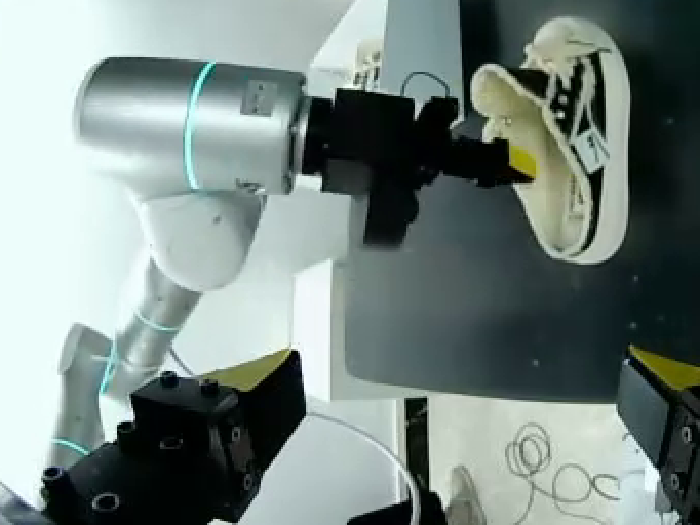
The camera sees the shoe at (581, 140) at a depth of 31.2 centimeters.
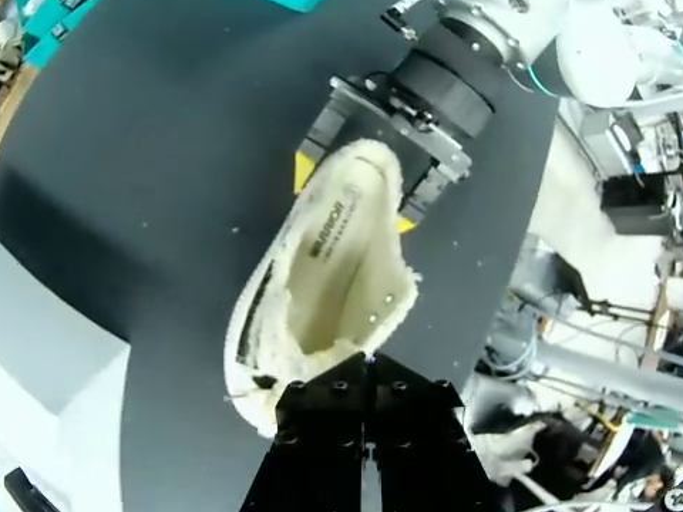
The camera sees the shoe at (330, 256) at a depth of 25.3 centimeters.
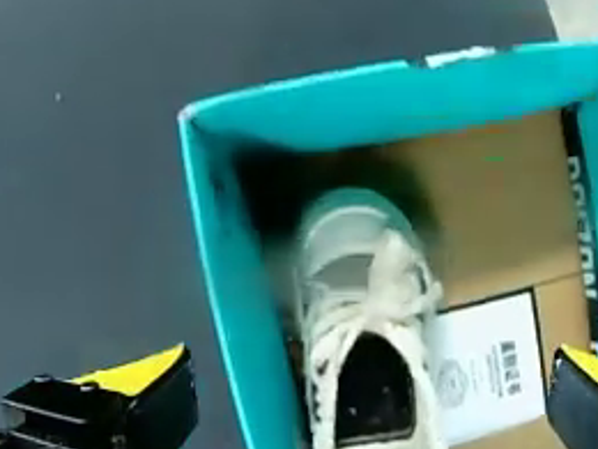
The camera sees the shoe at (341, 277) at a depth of 30.7 centimeters.
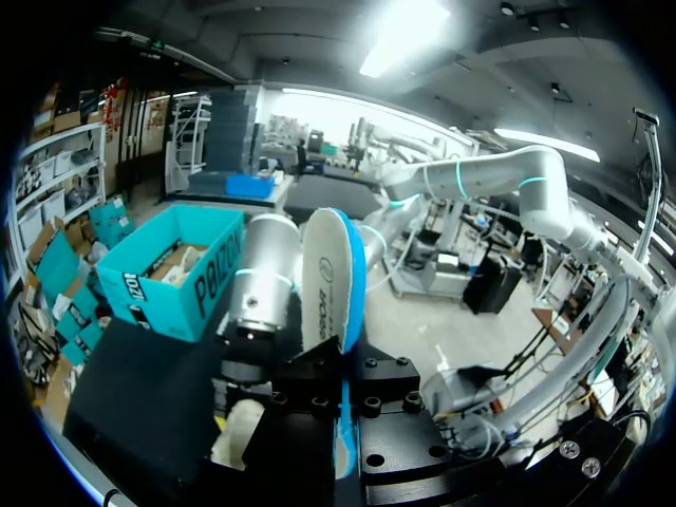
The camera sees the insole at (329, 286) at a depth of 11.4 centimeters.
